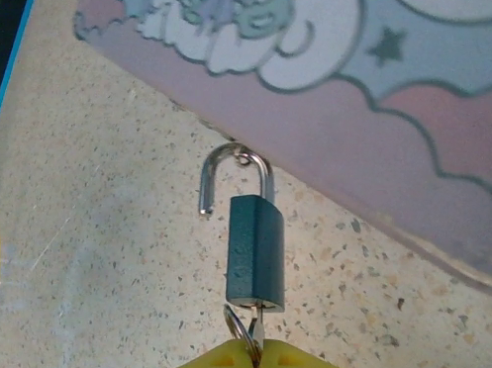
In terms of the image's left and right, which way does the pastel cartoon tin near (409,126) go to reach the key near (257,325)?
left
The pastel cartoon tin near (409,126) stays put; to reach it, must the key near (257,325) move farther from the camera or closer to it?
closer
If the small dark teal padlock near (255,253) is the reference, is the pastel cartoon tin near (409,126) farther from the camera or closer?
closer
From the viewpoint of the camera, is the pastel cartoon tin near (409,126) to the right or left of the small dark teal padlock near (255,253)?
right
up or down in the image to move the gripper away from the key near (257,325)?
down
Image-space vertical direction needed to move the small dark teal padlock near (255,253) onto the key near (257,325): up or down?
down
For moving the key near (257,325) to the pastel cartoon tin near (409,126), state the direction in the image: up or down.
up
